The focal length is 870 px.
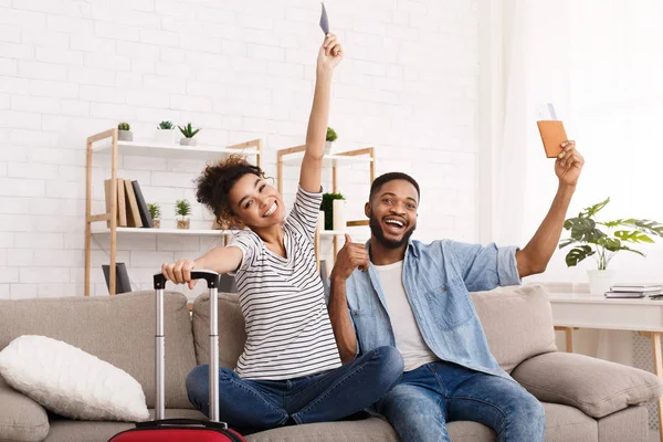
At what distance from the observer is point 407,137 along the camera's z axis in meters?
5.59

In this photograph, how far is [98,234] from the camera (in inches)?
180

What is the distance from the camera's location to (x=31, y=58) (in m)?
4.45

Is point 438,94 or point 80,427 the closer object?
point 80,427

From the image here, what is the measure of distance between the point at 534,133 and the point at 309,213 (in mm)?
2959

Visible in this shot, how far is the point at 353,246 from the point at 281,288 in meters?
0.30

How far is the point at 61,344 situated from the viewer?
8.34 ft

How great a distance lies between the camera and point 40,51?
4.48 metres

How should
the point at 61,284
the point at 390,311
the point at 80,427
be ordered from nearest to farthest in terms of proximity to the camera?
1. the point at 80,427
2. the point at 390,311
3. the point at 61,284

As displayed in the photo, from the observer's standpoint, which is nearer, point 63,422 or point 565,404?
point 63,422

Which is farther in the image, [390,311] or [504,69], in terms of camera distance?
[504,69]

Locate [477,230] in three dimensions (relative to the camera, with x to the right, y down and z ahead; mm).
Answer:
(977, 63, 5793)

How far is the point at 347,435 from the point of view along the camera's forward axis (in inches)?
95.0

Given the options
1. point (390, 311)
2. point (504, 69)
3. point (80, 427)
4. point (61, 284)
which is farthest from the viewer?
point (504, 69)

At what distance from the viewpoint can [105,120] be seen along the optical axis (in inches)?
183

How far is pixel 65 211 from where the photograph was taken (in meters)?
4.54

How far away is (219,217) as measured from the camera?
9.04 ft

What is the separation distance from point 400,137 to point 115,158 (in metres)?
1.99

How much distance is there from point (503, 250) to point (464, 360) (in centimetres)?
39

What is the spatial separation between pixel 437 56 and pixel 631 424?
3347mm

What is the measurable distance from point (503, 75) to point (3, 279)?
10.9 feet

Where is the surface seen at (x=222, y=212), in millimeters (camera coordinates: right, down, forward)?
(-342, -26, 2723)

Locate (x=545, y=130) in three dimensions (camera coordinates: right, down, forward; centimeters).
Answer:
(63, -27, 256)
